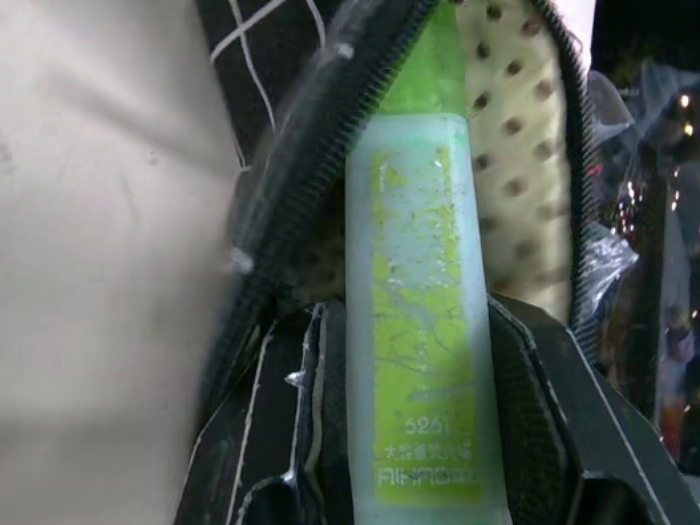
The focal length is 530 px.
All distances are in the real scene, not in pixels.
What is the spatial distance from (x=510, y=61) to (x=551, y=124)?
0.056 feet

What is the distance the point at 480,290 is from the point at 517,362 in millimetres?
17

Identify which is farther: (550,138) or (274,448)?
(550,138)

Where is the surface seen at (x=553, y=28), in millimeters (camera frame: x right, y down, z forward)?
(46, -52, 116)

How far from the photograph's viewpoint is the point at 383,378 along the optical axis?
8.3 centimetres

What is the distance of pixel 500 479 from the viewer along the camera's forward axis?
0.078 metres

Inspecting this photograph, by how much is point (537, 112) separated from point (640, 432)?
3.18 inches

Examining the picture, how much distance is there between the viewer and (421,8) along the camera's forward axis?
8.5cm

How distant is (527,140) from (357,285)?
0.060m

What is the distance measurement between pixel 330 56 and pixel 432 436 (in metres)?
0.062

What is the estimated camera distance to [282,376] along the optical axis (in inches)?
2.79

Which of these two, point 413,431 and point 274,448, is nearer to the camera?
point 274,448

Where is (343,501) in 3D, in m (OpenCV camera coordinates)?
(-0.001, 0.030, 0.066)

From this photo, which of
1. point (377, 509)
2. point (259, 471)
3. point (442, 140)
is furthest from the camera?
point (442, 140)

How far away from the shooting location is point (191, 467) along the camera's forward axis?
0.200 feet

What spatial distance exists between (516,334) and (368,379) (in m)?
0.024

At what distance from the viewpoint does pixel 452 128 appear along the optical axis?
100 mm

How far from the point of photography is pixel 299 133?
3.44 inches

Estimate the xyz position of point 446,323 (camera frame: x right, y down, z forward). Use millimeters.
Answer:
(16, 10, 85)

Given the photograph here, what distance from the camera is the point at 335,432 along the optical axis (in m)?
0.069

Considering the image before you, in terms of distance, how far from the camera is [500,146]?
122mm

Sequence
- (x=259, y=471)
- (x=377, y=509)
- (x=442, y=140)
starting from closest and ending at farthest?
(x=259, y=471) < (x=377, y=509) < (x=442, y=140)
